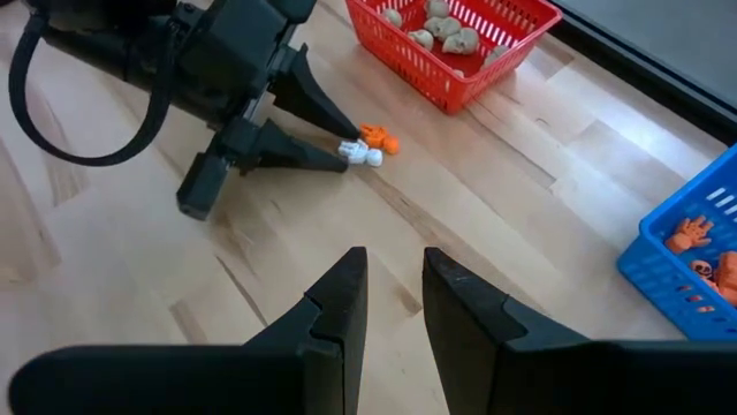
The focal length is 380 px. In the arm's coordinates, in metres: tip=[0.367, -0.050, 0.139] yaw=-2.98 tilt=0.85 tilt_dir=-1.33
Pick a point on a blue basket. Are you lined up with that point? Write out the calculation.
Blue basket: at (656, 270)
Where the gripper would land if it went straight down: (402, 342)
Gap right in the image ≈ 0.150 m
Gap up in the image ≈ 0.035 m
Image right, in the arm's axes = (cos(yaw), sin(yaw)) = (cos(-2.98), sin(-2.98)) = (-0.987, -0.161)
Image up, in the arm's axes = (-sin(yaw), cos(yaw)) = (0.161, -0.987)
Move = gap right × image right + gap up × image up = 0.150 × (-0.987, -0.161) + 0.035 × (0.161, -0.987) = (-0.142, -0.059) m
Goal = tip + move = (0.367, -0.050) + (-0.142, -0.059) = (0.225, -0.109) m
Distance to move = √((-0.142)² + (-0.059)²) = 0.154 m
Lined up (within 0.02 m)? 0.154 ≥ 0.02, so no
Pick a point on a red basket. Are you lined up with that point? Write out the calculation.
Red basket: at (510, 22)
Where the gripper would land if it went straight down: (402, 342)
Gap right in the image ≈ 0.102 m
Gap up in the image ≈ 0.256 m
Image right, in the arm's axes = (cos(yaw), sin(yaw)) = (cos(-2.98), sin(-2.98)) = (-0.987, -0.161)
Image up, in the arm's axes = (-sin(yaw), cos(yaw)) = (0.161, -0.987)
Move = gap right × image right + gap up × image up = 0.102 × (-0.987, -0.161) + 0.256 × (0.161, -0.987) = (-0.059, -0.269) m
Goal = tip + move = (0.367, -0.050) + (-0.059, -0.269) = (0.308, -0.319) m
Distance to move = √((-0.059)² + (-0.269)²) = 0.275 m
Lined up (within 0.02 m)? 0.275 ≥ 0.02, so no
